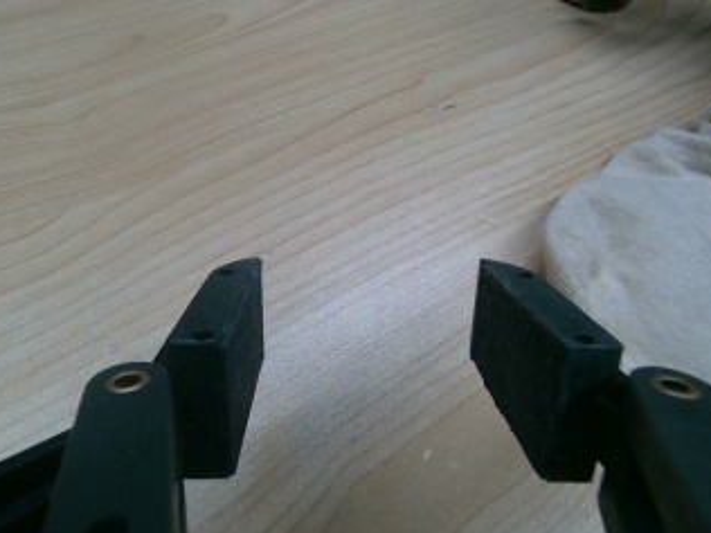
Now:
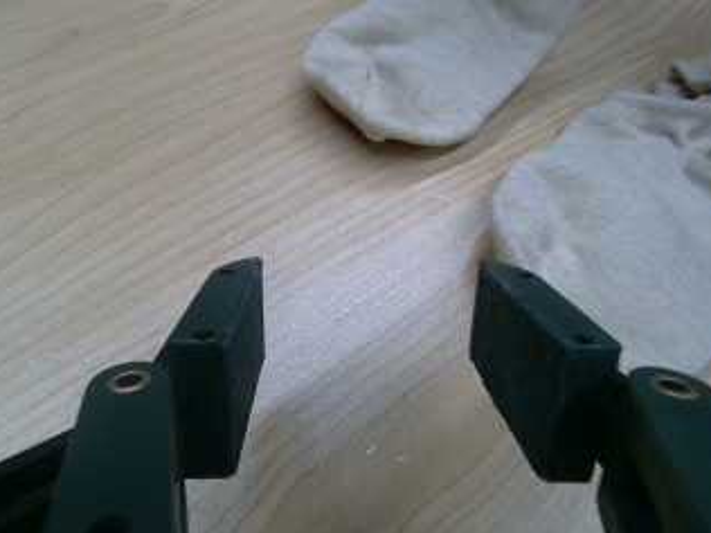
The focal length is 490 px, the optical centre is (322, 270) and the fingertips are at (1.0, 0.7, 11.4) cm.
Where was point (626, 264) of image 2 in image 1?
[672, 295]
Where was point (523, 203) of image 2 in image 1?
[574, 231]
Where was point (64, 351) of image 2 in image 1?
[136, 343]
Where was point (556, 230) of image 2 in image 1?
[603, 258]
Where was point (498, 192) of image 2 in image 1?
[551, 219]
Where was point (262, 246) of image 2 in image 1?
[321, 255]
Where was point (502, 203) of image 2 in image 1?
[556, 230]
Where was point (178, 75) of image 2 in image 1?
[239, 85]
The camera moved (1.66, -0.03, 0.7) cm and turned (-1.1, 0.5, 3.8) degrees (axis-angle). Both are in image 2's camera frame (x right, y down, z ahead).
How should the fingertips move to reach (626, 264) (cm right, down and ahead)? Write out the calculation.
In image 1: (672, 295)
Lens distortion: small
With the camera's turn undone = (672, 295) rotated by (1.1, -0.5, -3.8) degrees = (666, 263)
Disparity in x = 666 − 626 = 40 px
Pixels from centre = 666 − 322 = 344 px
Depth = (focal length × move right − pixels from centre × move ahead) / disparity = (490 × 1.66 − 344 × 0.7) / 40 = (813.4 − 240.8) / 40 = 572.6 / 40 = 14.3 cm
Right of the camera = (x − centre x) × depth / focal length = (626 − 322) × 14.3 / 490 = 8.9 cm
Down from the camera = (y − centre y) × depth / focal length = (264 − 270) × 14.3 / 490 = -0.2 cm
From the fingertips = (right, down, depth) − fingertips = (8.9, -0.2, 14.3) − (1.0, 0.7, 11.4) = (7.9, -0.9, 2.9) cm
If I closed now, would that point be between the fingertips? no
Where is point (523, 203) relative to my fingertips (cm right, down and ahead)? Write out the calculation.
In image 1: (574, 231)
Lens distortion: small
With the camera's turn undone = (574, 231) rotated by (1.1, -0.5, -3.8) degrees = (566, 205)
Disparity in x = 566 − 523 = 43 px
Pixels from centre = 566 − 322 = 244 px
Depth = (focal length × move right − pixels from centre × move ahead) / disparity = (490 × 1.66 − 244 × 0.7) / 43 = (813.4 − 170.8) / 43 = 642.6 / 43 = 14.9 cm
Right of the camera = (x − centre x) × depth / focal length = (523 − 322) × 14.9 / 490 = 6.1 cm
Down from the camera = (y − centre y) × depth / focal length = (203 − 270) × 14.9 / 490 = -2.0 cm
From the fingertips = (right, down, depth) − fingertips = (6.1, -2.0, 14.9) − (1.0, 0.7, 11.4) = (5.1, -2.7, 3.5) cm
If I closed now, would that point be between the fingertips? no
